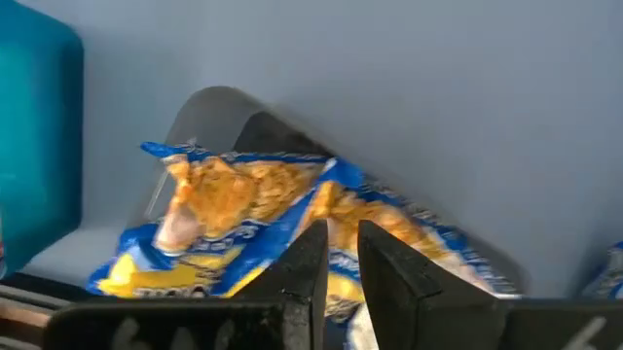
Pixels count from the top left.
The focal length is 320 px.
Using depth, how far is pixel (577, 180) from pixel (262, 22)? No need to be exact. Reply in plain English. It comes to 23 cm.
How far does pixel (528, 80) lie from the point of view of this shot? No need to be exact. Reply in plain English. That's 20 cm.
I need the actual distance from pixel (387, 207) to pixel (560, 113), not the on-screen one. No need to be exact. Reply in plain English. About 13 cm.
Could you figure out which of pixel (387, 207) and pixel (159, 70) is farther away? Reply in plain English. Pixel (159, 70) is further.
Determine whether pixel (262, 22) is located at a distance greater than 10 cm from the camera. Yes.
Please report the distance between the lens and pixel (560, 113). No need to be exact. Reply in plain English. Maybe 20 cm.
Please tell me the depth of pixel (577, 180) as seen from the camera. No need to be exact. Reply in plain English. I'd estimate 21 cm.
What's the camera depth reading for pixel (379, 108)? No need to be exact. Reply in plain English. The camera is 21 cm from pixel (379, 108).
